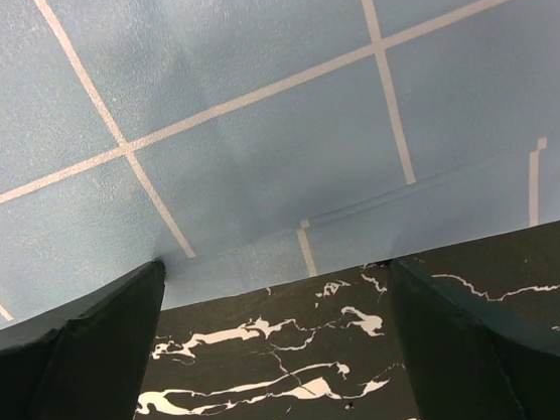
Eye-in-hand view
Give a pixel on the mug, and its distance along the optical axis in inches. not in view
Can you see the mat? yep
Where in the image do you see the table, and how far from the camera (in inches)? (x=283, y=377), 7 inches
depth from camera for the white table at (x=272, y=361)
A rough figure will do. not in view
